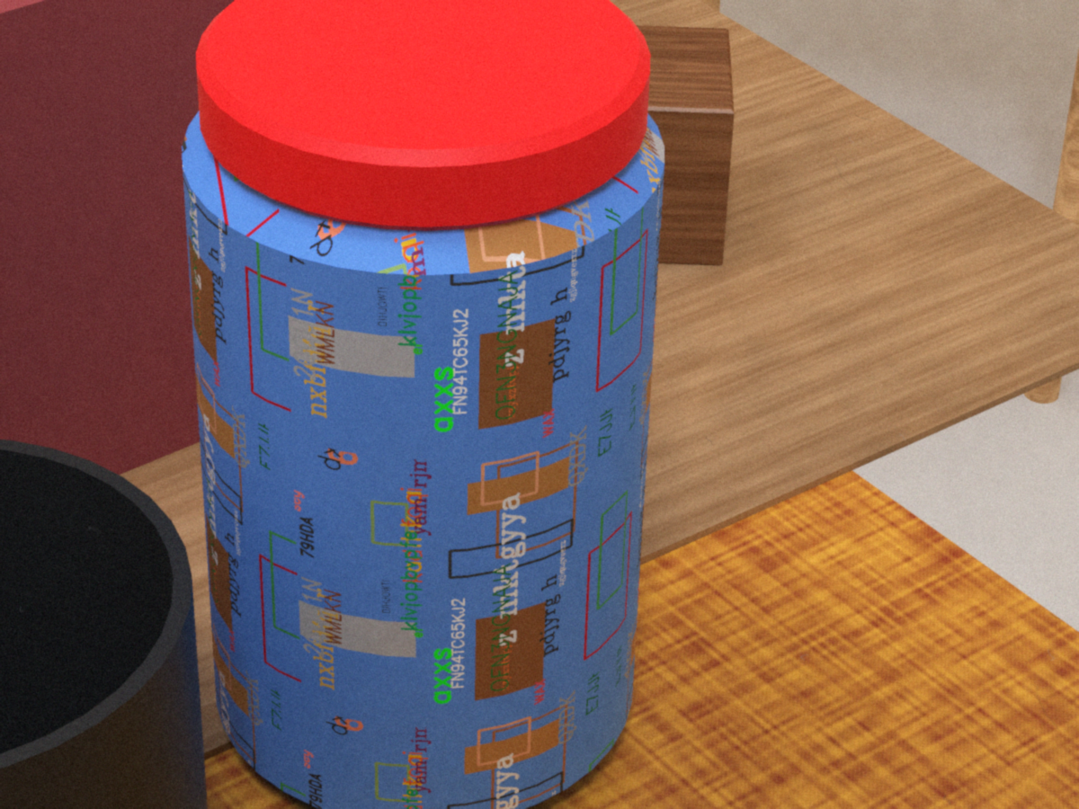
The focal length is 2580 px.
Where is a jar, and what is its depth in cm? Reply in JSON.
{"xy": [423, 388], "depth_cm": 42.7}
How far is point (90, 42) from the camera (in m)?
0.521
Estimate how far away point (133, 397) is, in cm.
57.4
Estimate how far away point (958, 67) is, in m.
2.510
